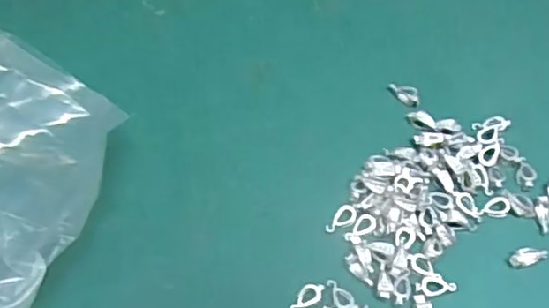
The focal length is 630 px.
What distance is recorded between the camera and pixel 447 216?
11.31 inches

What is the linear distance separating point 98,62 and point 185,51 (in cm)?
4.6

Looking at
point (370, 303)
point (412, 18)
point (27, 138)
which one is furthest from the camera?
point (412, 18)

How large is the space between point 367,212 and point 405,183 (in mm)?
23

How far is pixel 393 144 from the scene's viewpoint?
310 millimetres

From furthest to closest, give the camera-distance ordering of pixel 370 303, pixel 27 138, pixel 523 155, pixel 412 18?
pixel 412 18
pixel 523 155
pixel 370 303
pixel 27 138

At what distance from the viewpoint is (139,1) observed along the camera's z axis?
35.9cm

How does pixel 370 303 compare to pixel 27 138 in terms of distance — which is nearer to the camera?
pixel 27 138

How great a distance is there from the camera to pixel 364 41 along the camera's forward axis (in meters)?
0.342

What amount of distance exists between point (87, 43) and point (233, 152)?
103mm

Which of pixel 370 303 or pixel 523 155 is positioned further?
pixel 523 155

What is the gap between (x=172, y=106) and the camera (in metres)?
0.322

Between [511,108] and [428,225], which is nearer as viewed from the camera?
[428,225]

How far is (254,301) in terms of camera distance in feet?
0.889

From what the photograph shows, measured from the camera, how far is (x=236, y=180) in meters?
0.301

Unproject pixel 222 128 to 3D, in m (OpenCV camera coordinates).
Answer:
(-0.026, -0.013, 0.316)

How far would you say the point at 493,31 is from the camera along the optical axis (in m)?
0.348

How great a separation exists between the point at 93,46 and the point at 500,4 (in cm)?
22.9

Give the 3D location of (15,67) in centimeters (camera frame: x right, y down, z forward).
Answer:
(-8.8, -2.9, 21.4)

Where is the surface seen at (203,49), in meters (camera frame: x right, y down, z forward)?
(-0.039, -0.057, 0.341)

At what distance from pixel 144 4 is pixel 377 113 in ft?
0.483

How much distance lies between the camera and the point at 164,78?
33.0cm

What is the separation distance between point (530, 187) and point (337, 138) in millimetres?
94
